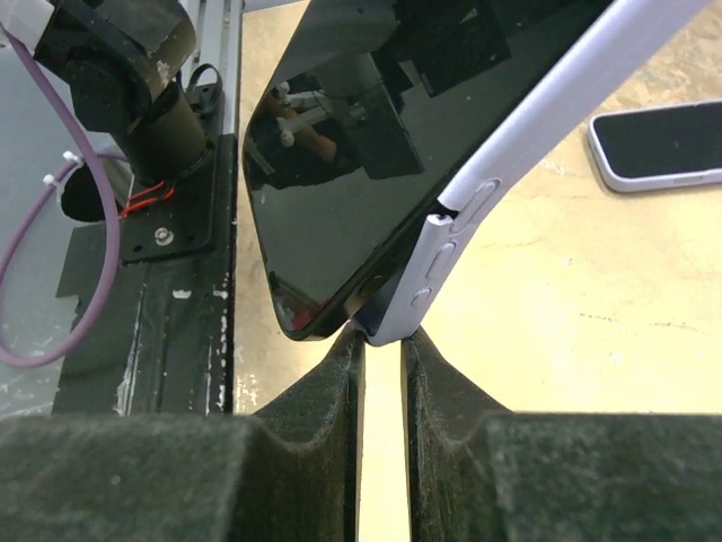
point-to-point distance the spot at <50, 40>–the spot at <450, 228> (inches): 12.4
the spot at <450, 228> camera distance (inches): 3.6
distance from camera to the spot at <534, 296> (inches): 12.1
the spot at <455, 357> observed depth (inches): 11.5
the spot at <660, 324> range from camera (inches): 11.1
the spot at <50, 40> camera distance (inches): 11.8
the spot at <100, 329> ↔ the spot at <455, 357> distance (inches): 9.4
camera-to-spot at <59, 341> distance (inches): 13.4
